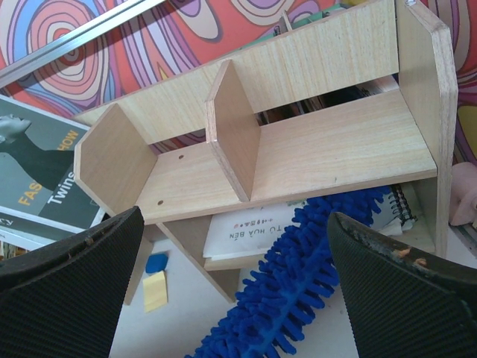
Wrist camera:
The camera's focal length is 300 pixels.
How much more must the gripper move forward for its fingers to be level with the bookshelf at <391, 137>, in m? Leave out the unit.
0.153
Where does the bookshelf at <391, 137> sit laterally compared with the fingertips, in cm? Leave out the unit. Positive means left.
-16.2
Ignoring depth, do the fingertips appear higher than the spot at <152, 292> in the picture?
yes
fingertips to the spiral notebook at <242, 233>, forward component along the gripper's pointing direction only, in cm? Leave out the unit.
14.8
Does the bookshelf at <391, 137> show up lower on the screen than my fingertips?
no
